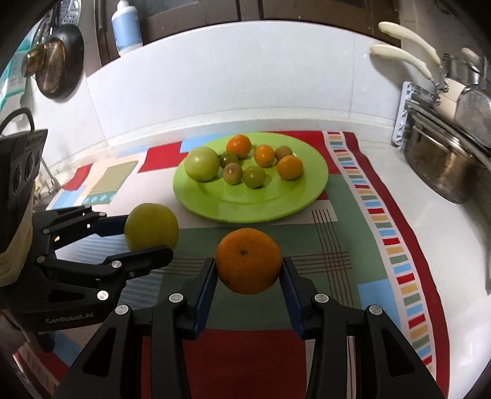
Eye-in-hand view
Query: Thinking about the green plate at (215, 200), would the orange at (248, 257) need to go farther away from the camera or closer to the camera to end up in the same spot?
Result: farther
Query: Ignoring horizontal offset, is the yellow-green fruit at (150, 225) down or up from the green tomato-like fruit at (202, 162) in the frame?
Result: down
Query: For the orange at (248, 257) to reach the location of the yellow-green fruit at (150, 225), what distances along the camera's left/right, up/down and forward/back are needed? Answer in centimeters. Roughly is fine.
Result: left by 7 centimetres, up by 1 centimetre, forward by 3 centimetres
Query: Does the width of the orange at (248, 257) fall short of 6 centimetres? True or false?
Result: true
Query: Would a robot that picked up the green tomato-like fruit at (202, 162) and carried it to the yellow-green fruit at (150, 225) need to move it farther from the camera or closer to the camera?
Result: closer
